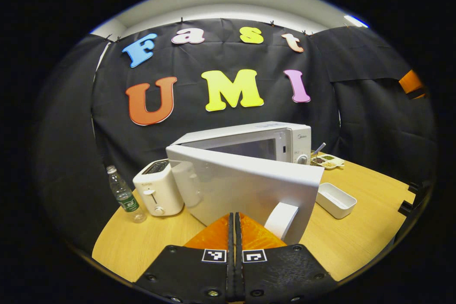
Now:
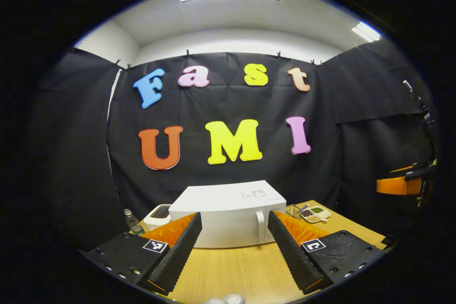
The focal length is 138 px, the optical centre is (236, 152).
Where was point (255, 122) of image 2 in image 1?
[254, 72]
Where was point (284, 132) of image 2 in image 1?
[283, 82]
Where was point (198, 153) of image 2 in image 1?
[195, 101]
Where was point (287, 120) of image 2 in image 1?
[285, 71]
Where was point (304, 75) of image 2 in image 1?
[297, 40]
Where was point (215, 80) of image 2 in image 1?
[211, 38]
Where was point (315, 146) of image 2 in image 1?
[314, 98]
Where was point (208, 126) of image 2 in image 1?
[205, 75]
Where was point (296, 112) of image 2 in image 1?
[293, 67]
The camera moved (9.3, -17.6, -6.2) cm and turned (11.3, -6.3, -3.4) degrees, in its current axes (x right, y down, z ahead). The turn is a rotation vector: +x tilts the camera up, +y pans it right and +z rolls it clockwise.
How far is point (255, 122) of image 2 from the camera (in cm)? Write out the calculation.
In image 1: (254, 72)
Lens distortion: too large to triangulate
Depth by eye ≈ 84.9 cm
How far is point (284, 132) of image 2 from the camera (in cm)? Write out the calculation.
In image 1: (283, 82)
Lens distortion: too large to triangulate
Depth by eye ≈ 85.6 cm
